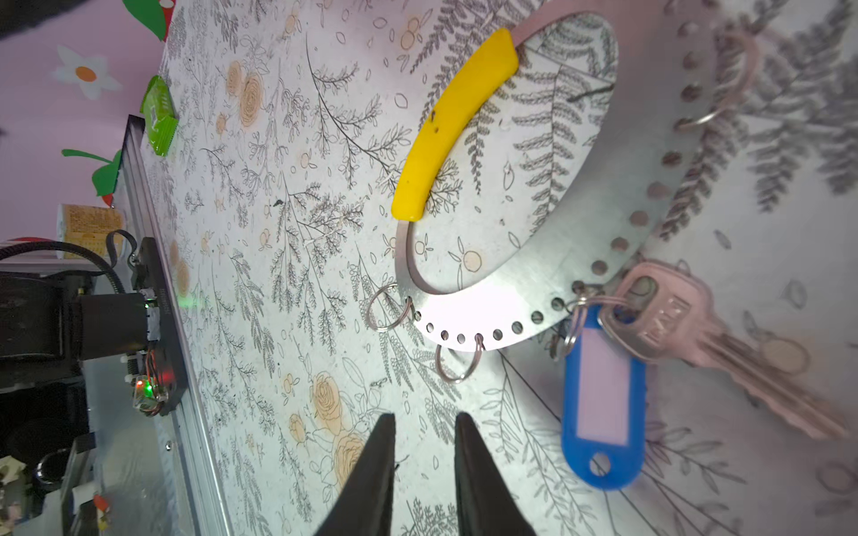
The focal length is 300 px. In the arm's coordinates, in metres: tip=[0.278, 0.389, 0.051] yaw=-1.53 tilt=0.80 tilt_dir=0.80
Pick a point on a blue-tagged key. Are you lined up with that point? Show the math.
Blue-tagged key: pixel (606, 378)
Spot straight below the gripper: (472, 397)
Gap right in the image: about 0.049 m
Gap up in the image: about 0.016 m
Image right, in the arm's axes = (cos(yaw), sin(yaw)) = (cos(-1.53), sin(-1.53)) = (0.041, -0.999)
Image up, in the arm's axes = (-sin(yaw), cos(yaw)) = (0.999, 0.041)
Move = gap right * image right + gap up * image up = 0.049 * (0.041, -0.999) + 0.016 * (0.999, 0.041) = (0.018, -0.048) m
Target = tip + move = (0.278, 0.389) + (0.018, -0.048) = (0.296, 0.341) m
Distance to move = sqrt(0.018^2 + (-0.048)^2) = 0.051 m
Lined up (within 0.02 m)? 0.051 >= 0.02, so no
